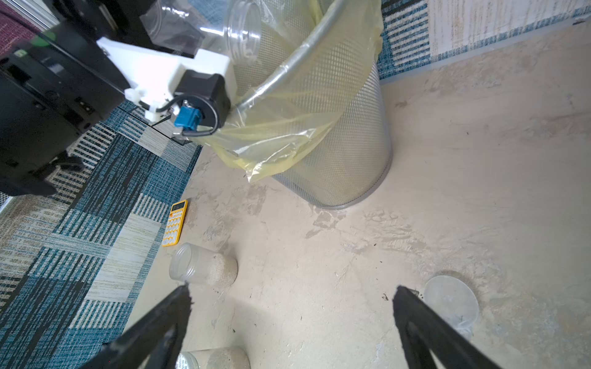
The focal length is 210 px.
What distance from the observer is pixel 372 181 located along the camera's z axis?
1.192 ft

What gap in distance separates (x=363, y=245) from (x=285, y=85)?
27.4 cm

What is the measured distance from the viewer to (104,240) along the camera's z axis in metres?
0.65

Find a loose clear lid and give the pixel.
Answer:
[450,299]

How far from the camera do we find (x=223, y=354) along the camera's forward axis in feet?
1.14

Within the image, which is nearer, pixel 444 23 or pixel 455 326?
pixel 455 326

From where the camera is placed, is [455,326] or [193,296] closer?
[455,326]

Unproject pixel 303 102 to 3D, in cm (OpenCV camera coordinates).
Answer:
(1.1, -7.0, 19.5)

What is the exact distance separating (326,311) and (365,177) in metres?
0.21

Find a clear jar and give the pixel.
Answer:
(204,266)

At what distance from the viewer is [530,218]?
0.26m

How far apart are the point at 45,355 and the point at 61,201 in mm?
378

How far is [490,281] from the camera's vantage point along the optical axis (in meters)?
0.25

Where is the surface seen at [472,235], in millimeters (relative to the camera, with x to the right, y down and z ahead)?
(242, 66, 277)

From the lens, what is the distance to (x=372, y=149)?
1.037 ft

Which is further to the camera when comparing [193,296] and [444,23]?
[193,296]

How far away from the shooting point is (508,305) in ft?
0.77

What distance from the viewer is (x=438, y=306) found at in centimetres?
26.1

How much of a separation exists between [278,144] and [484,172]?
0.31 metres
